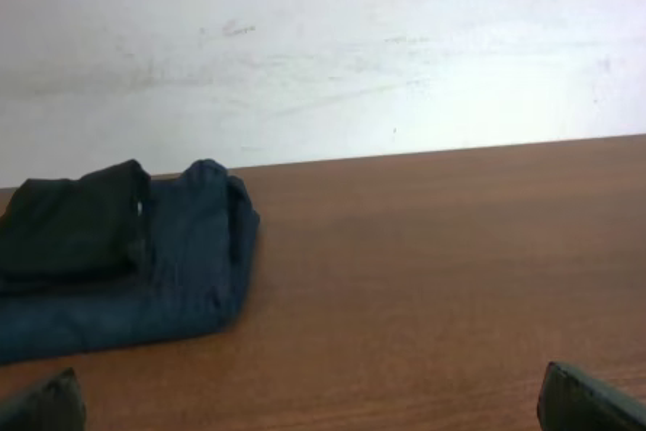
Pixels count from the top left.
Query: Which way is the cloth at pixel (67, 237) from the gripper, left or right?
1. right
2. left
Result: 2
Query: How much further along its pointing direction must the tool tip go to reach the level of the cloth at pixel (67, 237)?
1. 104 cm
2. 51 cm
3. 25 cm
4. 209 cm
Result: 3
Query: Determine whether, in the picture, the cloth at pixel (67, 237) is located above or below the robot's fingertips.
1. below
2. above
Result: 2
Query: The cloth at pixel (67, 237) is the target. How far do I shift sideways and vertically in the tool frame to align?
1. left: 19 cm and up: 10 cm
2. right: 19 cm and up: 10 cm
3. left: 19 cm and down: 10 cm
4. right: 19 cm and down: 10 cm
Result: 3
